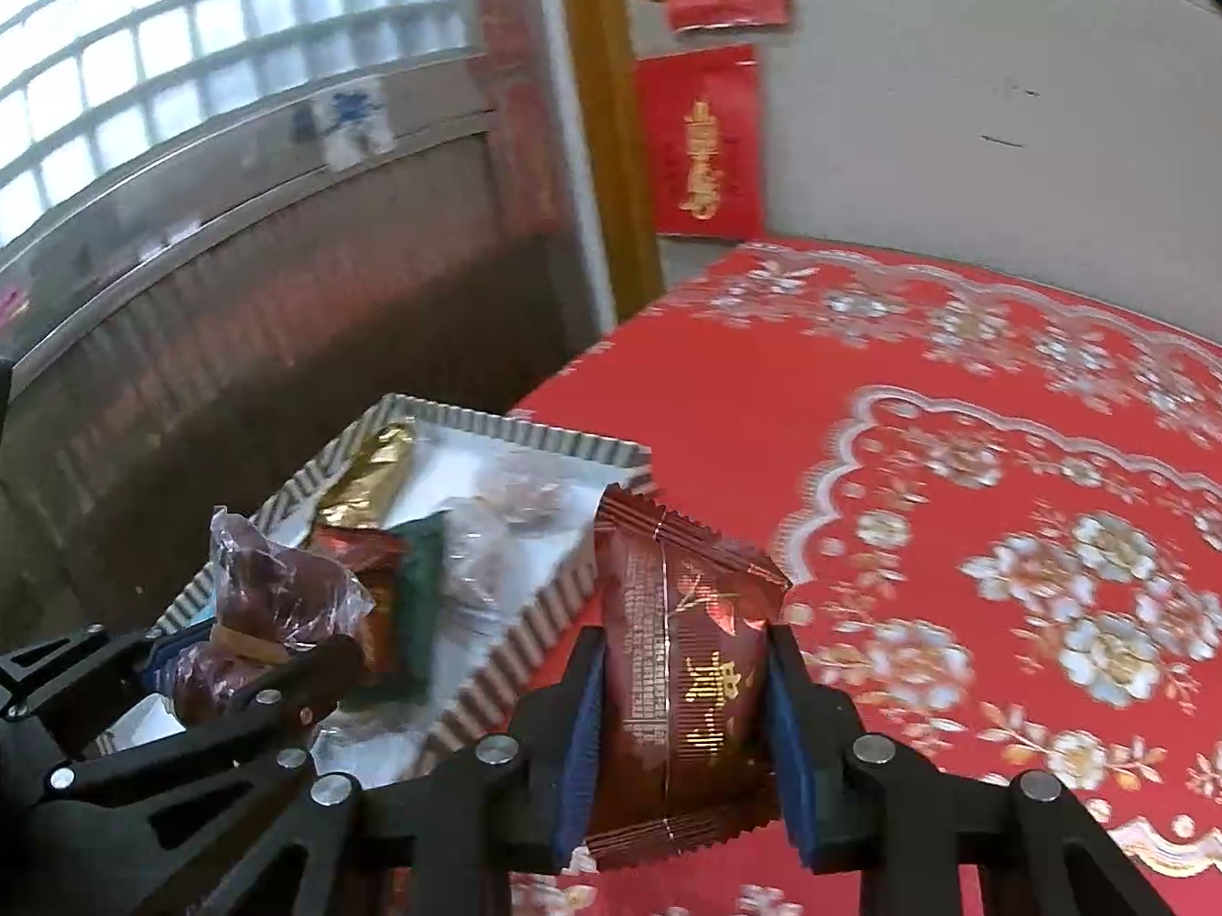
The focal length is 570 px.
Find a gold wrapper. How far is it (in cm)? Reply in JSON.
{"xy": [367, 488], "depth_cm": 31.4}
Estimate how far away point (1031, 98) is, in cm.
39.4
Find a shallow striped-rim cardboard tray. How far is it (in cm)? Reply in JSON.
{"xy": [494, 682], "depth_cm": 21.0}
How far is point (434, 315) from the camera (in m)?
0.545
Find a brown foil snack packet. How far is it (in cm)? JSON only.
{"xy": [692, 600], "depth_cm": 10.4}
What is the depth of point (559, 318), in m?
0.722
